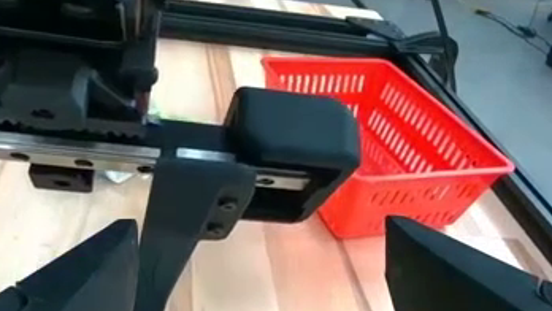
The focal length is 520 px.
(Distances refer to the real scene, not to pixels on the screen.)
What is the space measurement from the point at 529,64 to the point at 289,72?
10.991ft

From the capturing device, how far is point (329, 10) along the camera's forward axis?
682 millimetres

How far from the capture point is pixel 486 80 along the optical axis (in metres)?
2.990

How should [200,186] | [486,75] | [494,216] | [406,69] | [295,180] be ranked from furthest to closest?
[486,75], [406,69], [494,216], [295,180], [200,186]

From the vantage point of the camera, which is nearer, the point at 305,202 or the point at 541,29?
the point at 305,202

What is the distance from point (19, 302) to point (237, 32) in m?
0.499

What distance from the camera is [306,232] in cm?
32.2

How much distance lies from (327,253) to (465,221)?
0.113 m

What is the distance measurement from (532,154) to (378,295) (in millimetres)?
2304

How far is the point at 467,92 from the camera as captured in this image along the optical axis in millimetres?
2787

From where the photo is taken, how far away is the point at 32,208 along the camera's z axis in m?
0.288

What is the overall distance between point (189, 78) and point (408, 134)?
0.195 m

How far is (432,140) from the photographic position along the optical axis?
0.379 meters

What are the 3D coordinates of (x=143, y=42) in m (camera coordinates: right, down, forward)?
(-0.039, -0.033, 0.149)

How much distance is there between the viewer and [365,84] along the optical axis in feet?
1.406

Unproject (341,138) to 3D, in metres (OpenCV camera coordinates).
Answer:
(0.019, -0.005, 0.154)

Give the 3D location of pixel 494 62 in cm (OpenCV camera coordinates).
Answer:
(129.7, -55.7, 324.1)

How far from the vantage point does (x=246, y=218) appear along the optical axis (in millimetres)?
196

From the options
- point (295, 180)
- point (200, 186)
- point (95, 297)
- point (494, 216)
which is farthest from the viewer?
point (494, 216)

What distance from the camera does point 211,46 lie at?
20.87 inches

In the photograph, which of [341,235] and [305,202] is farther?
[341,235]

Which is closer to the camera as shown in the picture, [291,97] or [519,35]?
[291,97]
